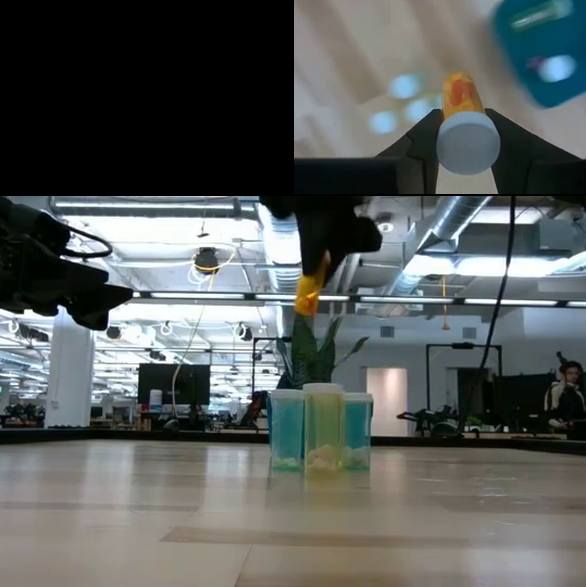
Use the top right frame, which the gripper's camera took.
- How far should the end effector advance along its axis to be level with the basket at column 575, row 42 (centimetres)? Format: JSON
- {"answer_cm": 17.6}
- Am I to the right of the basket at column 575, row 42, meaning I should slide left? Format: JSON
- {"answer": false}
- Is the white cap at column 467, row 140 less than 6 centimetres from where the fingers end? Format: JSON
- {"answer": true}
